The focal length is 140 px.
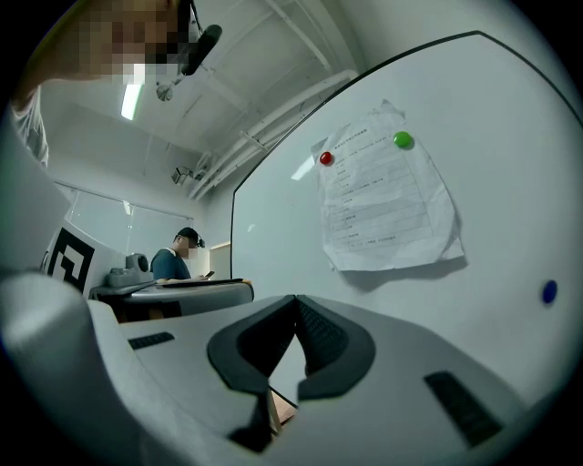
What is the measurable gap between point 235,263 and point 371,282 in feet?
1.823

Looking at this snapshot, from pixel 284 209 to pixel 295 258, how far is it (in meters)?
0.137

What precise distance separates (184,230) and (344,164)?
1315 mm

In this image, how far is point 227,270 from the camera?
2.052m

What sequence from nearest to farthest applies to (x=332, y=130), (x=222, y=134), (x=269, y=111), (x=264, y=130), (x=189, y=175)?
(x=332, y=130), (x=264, y=130), (x=269, y=111), (x=222, y=134), (x=189, y=175)

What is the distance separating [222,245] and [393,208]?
2449 millimetres

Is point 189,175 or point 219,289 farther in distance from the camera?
point 189,175

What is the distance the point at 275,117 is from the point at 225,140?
58.57 inches

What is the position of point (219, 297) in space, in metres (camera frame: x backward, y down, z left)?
(-0.097, 0.053, 0.060)

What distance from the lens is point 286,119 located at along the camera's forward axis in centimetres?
136.3

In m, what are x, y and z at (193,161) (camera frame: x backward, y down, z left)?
(-2.401, -1.507, 2.171)

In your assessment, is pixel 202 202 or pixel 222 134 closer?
pixel 222 134

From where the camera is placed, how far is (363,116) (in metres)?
0.218

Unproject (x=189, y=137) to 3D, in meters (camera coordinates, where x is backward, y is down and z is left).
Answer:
(-1.942, -1.774, 1.976)

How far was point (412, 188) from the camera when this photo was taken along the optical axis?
15.9cm

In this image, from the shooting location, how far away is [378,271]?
187 mm

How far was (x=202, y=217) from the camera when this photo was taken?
2659mm

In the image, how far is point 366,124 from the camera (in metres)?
0.214

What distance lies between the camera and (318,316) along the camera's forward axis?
7.6 cm

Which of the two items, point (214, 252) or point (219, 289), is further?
point (214, 252)

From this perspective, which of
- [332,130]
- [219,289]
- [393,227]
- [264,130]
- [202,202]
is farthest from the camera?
[202,202]

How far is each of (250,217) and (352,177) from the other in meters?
0.397

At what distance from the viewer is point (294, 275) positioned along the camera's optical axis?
31.1 cm
